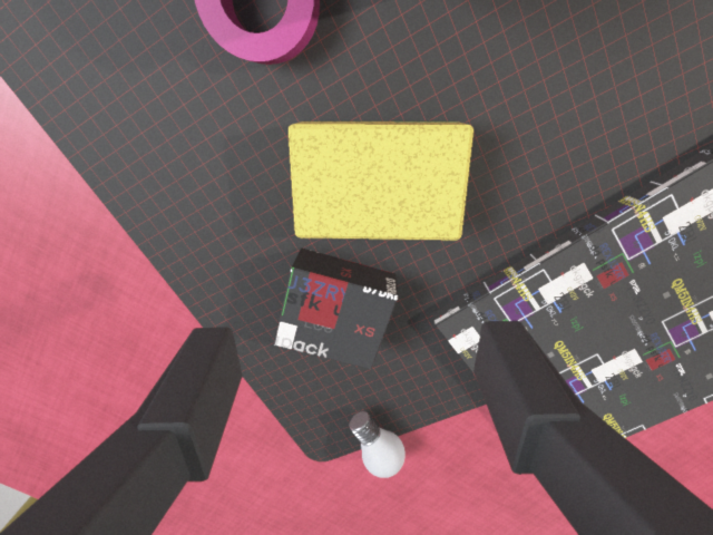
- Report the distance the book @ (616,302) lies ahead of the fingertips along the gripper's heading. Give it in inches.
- 4.5 in
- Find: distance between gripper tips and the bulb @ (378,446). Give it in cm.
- 20.5 cm
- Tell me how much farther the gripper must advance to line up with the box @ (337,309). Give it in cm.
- 10.6 cm
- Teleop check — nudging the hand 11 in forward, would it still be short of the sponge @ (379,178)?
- no
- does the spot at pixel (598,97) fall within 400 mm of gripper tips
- yes
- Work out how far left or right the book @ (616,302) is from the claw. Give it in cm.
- right 15.8 cm
